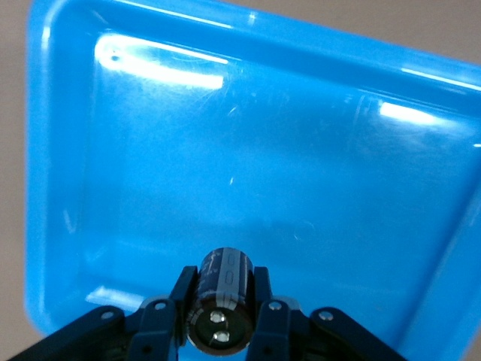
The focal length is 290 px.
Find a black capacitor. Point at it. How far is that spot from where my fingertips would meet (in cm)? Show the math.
Where the fingertips would meet: pixel (224, 293), depth ≈ 16.4 cm
Black capacitor: pixel (221, 316), depth ≈ 12.3 cm
Ahead = object depth - fingertip depth = 12.3 - 16.4 = -4.1 cm
Right of the fingertips ≈ 0.1 cm
Down from the fingertips ≈ -0.6 cm
Total distance = √(ahead² + right² + down²) = √((-4.1)² + 0.1² + (-0.6)²) = 4.1 cm
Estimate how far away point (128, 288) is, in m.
0.246
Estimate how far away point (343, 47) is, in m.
0.161
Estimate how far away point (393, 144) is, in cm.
20.4
